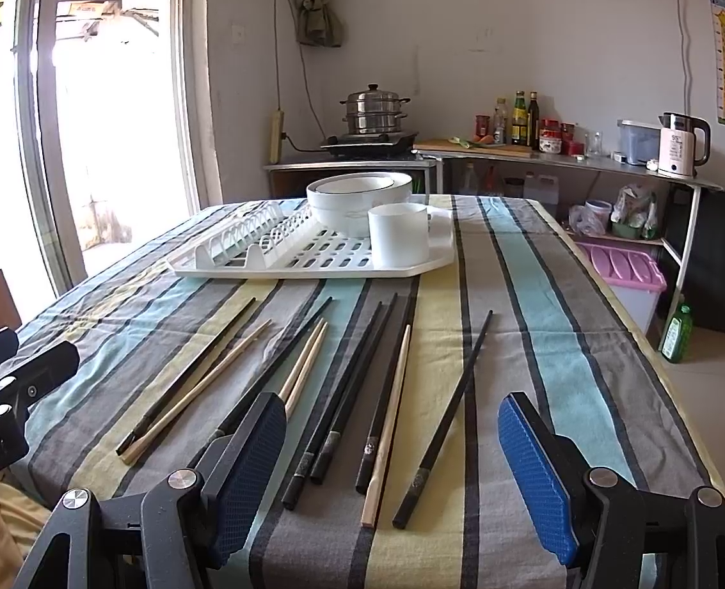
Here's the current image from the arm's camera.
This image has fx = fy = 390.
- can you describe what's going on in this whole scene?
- a table covered with a striped cloth has black and light wooden chopsticks spread across it, with a white dish rack holding bowls and a white cup behind them. two gripper fingers with blue pads reach in from the bottom. in the background there's a bright glass door on the left and a counter with a steamer pot, bottles and a kettle.
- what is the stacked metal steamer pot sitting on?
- it's sitting on a black cooker on the counter at the back.
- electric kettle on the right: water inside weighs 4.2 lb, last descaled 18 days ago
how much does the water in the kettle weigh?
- the water in the kettle weighs 4.2 lb.
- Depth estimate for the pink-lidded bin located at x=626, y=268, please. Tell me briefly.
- The camera is separated from the pink-lidded bin located at x=626, y=268 by 129 cm.
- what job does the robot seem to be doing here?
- it looks like it's picking up or sorting the chopsticks laid out on the table.
